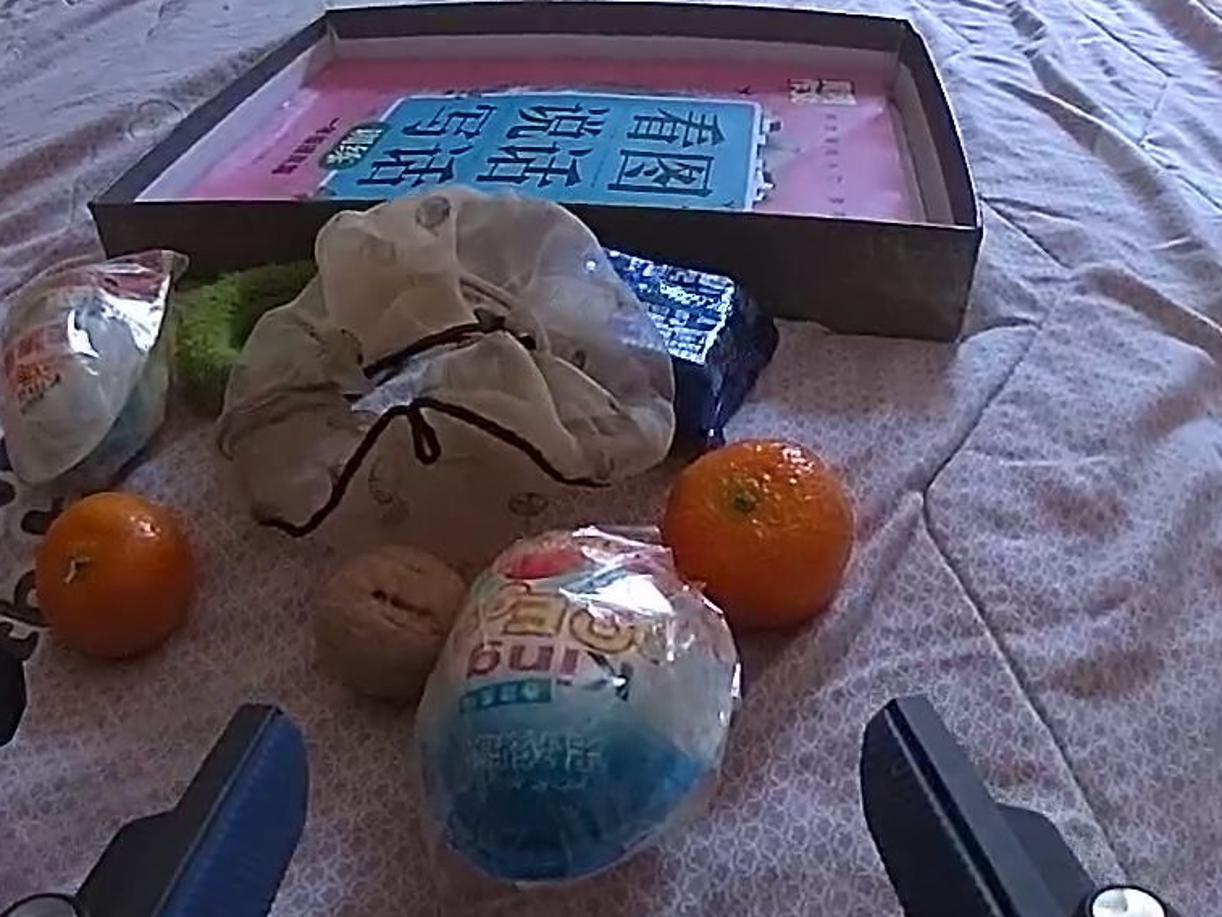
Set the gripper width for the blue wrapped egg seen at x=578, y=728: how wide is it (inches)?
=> About 1.9 inches, judging by the image.
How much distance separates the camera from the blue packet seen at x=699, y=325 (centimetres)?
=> The camera is 24.7 centimetres from the blue packet seen at x=699, y=325.
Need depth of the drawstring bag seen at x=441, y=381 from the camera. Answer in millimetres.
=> That's 193 millimetres.
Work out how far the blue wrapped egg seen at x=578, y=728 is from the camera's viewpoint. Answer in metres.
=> 0.144 metres from the camera.
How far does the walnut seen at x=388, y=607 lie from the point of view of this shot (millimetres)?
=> It's about 188 millimetres away.
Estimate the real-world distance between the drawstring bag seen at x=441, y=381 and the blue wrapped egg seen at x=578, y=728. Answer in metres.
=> It's about 0.079 metres.
